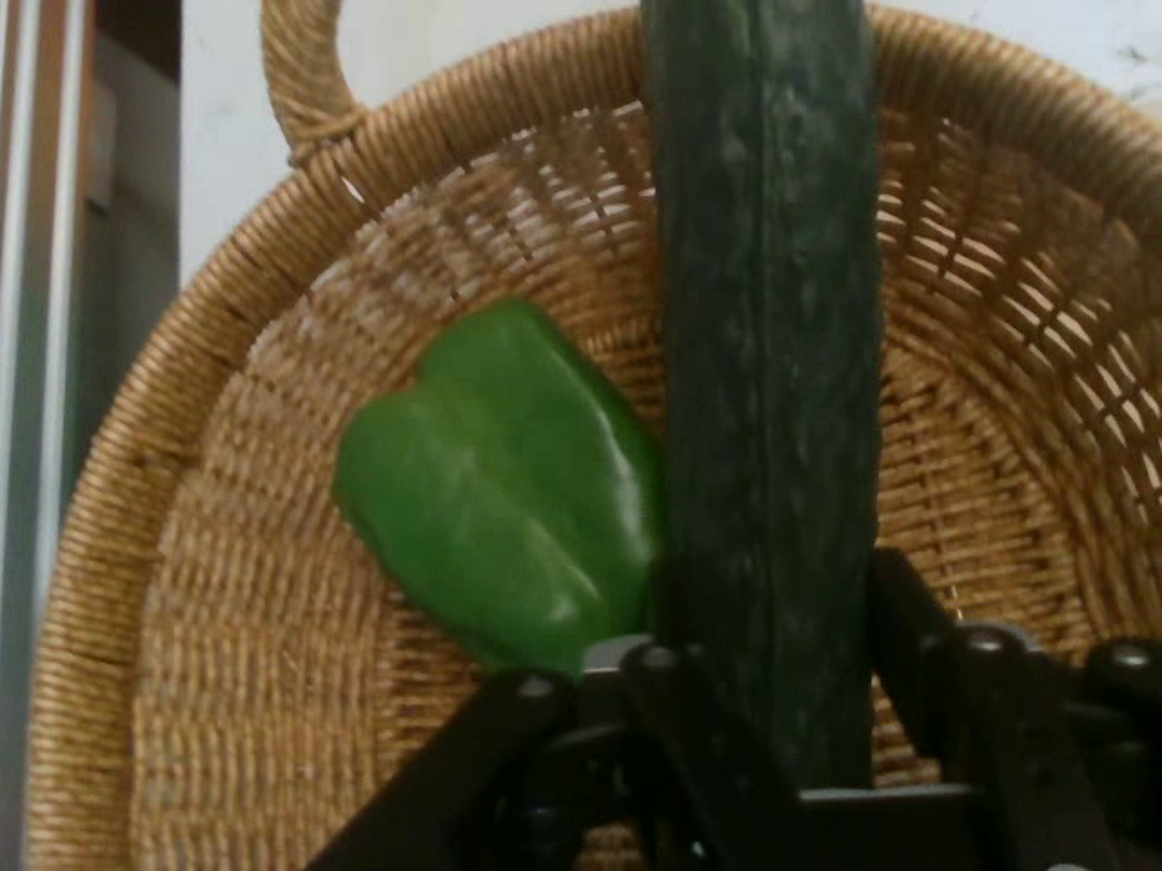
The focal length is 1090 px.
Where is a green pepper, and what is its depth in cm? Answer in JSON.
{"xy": [500, 492], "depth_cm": 21.6}
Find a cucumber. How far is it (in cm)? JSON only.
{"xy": [772, 363], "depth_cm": 16.8}
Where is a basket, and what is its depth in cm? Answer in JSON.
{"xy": [220, 547], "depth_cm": 27.2}
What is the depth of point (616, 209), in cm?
27.8
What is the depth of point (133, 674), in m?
0.26
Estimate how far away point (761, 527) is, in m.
0.17
